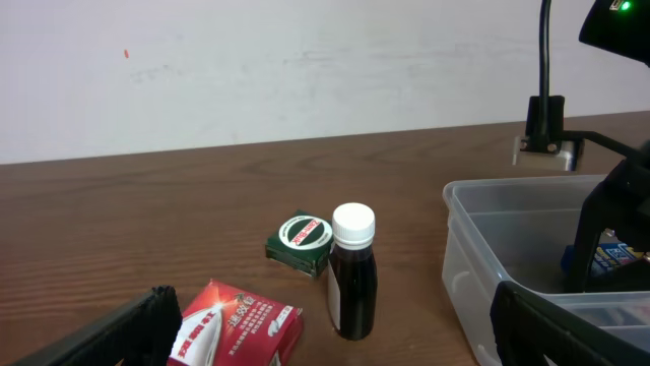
quick check: gripper to the left of the green box at (x=302, y=241)? (yes/no) no
Toward the red box at (x=239, y=325), does the green box at (x=302, y=241) need to move up or down in the image? down
If you use the bottle at (x=352, y=275) as a reference, is the red box at (x=239, y=325) on the left or the right in the photo? left
fingertips past the bottle at (x=352, y=275) after moving the gripper 20 cm forward? (yes/no) yes
